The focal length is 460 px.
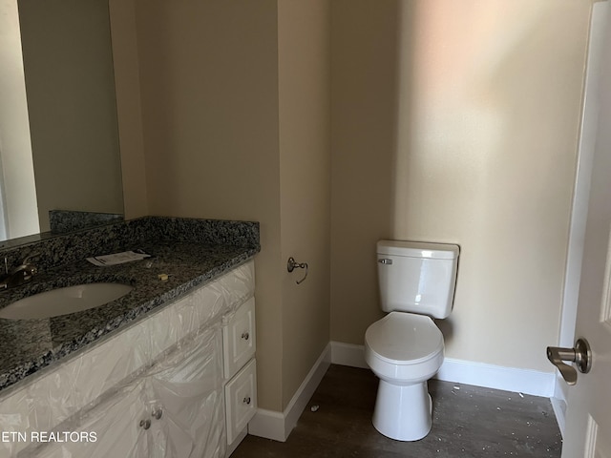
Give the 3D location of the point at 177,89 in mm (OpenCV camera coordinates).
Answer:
(-543, -592, 1929)

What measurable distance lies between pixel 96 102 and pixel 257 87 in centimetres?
67

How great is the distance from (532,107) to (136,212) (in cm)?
194

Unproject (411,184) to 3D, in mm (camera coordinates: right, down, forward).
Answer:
(577, -241, 2473)

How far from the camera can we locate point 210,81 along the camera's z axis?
187 centimetres

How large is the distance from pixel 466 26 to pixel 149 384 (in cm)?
214

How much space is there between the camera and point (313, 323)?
8.00ft

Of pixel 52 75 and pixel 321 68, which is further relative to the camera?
pixel 321 68

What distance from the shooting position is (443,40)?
2311mm

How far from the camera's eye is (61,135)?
5.71 ft

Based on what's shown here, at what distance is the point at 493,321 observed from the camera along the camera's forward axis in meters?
2.46

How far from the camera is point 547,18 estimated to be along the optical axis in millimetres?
2143

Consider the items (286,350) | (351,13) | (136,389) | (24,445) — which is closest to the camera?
(24,445)

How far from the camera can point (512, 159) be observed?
2293mm

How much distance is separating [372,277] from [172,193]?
124cm

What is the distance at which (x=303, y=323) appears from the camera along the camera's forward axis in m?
2.26

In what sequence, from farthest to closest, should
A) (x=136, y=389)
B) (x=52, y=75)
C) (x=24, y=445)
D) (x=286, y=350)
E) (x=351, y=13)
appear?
(x=351, y=13) > (x=286, y=350) > (x=52, y=75) > (x=136, y=389) > (x=24, y=445)

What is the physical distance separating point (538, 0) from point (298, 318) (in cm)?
188

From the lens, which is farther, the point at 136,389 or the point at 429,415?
the point at 429,415

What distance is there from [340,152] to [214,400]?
1489 mm

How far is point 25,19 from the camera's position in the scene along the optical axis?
1.56m

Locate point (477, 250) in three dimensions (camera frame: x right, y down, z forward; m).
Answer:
(0.91, 0.11, 2.42)
